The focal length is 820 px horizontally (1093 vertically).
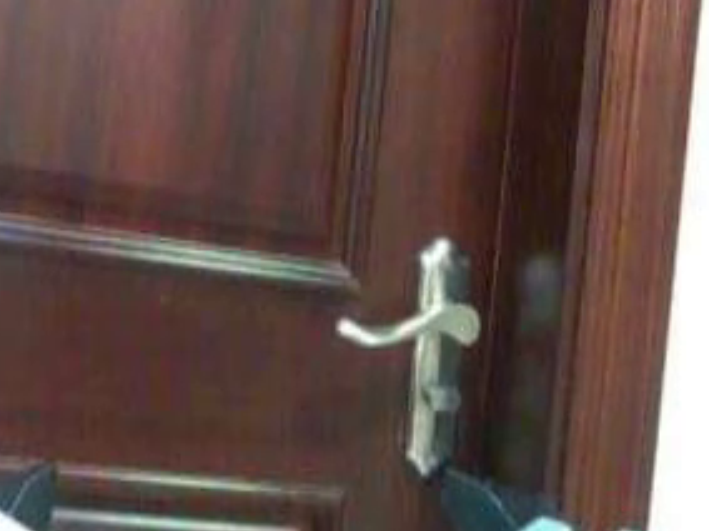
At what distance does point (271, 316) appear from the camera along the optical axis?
0.610 meters

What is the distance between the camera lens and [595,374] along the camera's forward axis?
56.9 centimetres

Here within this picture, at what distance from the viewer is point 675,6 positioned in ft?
1.888

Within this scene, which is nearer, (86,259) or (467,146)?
(86,259)

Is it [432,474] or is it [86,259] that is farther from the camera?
[432,474]

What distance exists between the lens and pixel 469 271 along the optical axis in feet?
2.133

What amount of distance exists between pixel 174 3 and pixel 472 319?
0.901 ft

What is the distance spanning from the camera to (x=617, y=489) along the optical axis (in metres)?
0.572

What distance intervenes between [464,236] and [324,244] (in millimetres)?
110

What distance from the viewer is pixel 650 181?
571 millimetres

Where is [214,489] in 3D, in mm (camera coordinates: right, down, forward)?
(-104, 123, 602)

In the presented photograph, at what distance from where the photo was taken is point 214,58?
0.588 meters

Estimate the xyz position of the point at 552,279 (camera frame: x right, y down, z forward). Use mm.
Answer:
(133, 5, 598)

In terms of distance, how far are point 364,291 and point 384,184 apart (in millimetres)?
63

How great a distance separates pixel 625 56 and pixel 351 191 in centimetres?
19.5

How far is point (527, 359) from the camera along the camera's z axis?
611 mm

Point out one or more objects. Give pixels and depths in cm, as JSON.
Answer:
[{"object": "door", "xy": [101, 108], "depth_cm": 56.2}]
